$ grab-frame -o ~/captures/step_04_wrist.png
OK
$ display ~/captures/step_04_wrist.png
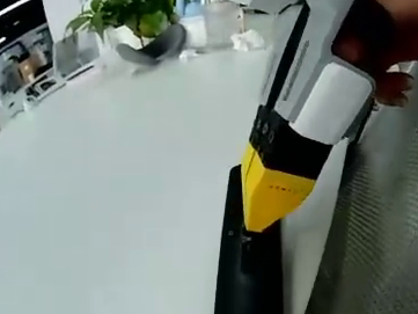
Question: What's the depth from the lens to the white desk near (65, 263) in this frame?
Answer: Somewhere near 6.8 inches.

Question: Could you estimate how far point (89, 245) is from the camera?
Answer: It's about 7.1 inches away.

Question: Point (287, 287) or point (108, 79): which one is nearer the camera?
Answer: Pretty sure it's point (287, 287).

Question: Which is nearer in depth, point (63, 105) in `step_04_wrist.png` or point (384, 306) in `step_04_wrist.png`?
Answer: It looks like point (384, 306) in `step_04_wrist.png` is nearer.

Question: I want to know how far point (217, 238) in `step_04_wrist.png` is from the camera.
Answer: Estimated at 6.4 inches.

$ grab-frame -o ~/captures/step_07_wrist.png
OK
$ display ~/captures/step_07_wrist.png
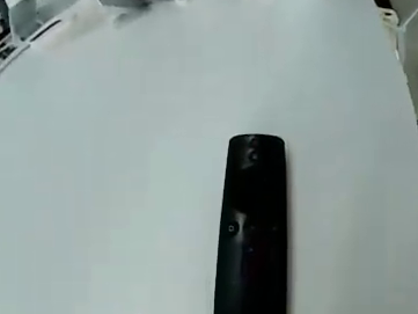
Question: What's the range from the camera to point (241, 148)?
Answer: It's roughly 5.3 inches from the lens.

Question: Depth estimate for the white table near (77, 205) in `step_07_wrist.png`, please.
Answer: About 6.7 inches from the camera.

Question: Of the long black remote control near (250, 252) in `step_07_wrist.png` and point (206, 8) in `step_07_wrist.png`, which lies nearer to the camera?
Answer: The long black remote control near (250, 252) in `step_07_wrist.png` is the nearer one.

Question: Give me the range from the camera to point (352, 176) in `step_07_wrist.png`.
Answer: Estimated at 5.8 inches.

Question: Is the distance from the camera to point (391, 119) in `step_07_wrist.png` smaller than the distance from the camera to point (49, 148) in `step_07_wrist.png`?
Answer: yes

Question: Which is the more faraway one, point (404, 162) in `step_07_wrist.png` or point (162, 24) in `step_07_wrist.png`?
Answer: I'd go with point (162, 24) in `step_07_wrist.png`.

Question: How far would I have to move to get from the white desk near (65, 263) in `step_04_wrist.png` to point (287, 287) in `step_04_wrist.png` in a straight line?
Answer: 7.1 inches

